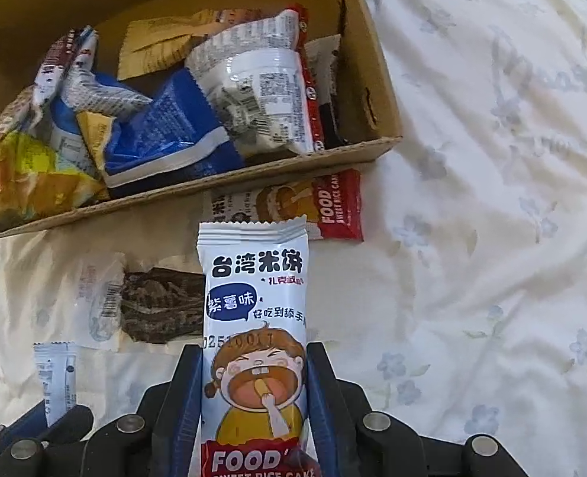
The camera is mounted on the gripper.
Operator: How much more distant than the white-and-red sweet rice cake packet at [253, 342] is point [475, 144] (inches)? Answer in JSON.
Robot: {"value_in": 4.2}
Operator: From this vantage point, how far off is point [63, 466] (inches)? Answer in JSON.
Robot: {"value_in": 2.2}
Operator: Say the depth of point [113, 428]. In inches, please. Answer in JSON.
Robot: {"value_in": 2.7}
